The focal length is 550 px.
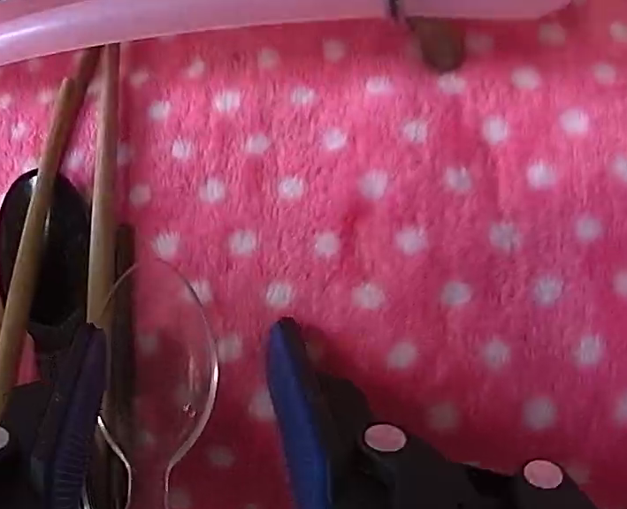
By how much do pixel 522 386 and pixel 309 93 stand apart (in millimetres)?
94

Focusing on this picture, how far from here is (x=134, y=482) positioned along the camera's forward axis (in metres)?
0.128

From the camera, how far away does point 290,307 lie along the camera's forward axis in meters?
0.131

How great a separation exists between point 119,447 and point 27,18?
12.7 centimetres

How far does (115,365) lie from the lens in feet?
0.441

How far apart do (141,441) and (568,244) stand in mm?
115

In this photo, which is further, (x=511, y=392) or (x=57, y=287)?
(x=57, y=287)

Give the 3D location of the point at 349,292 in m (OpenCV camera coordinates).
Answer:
(0.009, 0.009, 0.129)

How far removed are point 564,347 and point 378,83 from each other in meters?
0.082

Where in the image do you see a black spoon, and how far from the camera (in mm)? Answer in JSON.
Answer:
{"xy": [42, 250], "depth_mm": 141}

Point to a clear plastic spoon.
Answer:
(184,374)

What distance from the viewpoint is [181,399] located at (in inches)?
5.16

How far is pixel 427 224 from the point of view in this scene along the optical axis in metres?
0.129

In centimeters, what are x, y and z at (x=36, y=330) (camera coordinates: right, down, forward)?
(-7.7, 2.3, 14.0)

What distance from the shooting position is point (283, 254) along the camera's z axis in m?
0.135

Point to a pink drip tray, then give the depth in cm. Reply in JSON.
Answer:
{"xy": [184, 3], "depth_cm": 12.3}

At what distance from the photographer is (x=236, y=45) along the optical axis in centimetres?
15.4

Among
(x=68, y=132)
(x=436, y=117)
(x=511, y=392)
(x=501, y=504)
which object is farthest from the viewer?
(x=68, y=132)

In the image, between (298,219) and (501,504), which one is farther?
(298,219)

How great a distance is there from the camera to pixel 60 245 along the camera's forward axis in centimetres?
14.3
